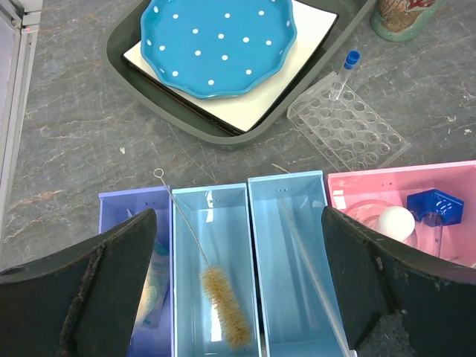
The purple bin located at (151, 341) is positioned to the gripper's left.
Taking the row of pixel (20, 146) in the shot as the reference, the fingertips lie below it.
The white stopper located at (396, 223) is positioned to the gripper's right.
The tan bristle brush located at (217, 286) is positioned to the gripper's left.
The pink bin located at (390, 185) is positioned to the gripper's right.
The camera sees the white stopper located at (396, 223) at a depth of 9.0 inches.
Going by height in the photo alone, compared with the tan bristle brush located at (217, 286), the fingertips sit higher.
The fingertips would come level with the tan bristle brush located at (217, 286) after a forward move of 0.9 inches.
